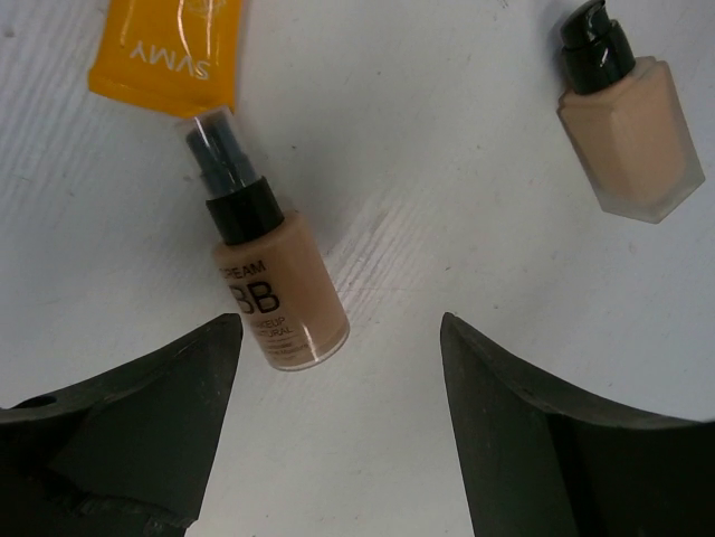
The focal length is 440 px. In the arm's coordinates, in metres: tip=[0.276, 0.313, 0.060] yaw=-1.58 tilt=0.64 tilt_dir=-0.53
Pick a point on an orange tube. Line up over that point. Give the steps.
Orange tube: pixel (173, 50)
Where the gripper would land: (327, 307)
Gap right in the picture ~ -0.043 m
Gap up in the picture ~ 0.086 m
Picture right, in the arm's axes = (cos(yaw), sin(yaw)) = (cos(-1.58), sin(-1.58)) = (-0.009, -1.000)
Picture up, in the arm's axes = (-sin(yaw), cos(yaw)) = (1.000, -0.009)
Move = gap right * picture right + gap up * picture up = -0.043 * (-0.009, -1.000) + 0.086 * (1.000, -0.009) = (0.086, 0.042) m
Goal = tip + move = (0.276, 0.313) + (0.086, 0.042) = (0.362, 0.355) m
Length of the move = sqrt(0.086**2 + 0.042**2) = 0.096 m
Already lined up (within 0.02 m)? 0.096 >= 0.02, so no
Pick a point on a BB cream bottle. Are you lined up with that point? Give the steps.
BB cream bottle: pixel (274, 281)
Where the gripper would land: (327, 307)
Gap right in the picture ~ -0.019 m
Gap up in the picture ~ 0.014 m
Picture right, in the arm's axes = (cos(yaw), sin(yaw)) = (cos(-1.58), sin(-1.58)) = (-0.009, -1.000)
Picture up, in the arm's axes = (-sin(yaw), cos(yaw)) = (1.000, -0.009)
Move = gap right * picture right + gap up * picture up = -0.019 * (-0.009, -1.000) + 0.014 * (1.000, -0.009) = (0.014, 0.019) m
Goal = tip + move = (0.276, 0.313) + (0.014, 0.019) = (0.290, 0.332) m
Length of the move = sqrt(0.014**2 + 0.019**2) = 0.024 m
Lined up (within 0.02 m)? 0.024 >= 0.02, so no
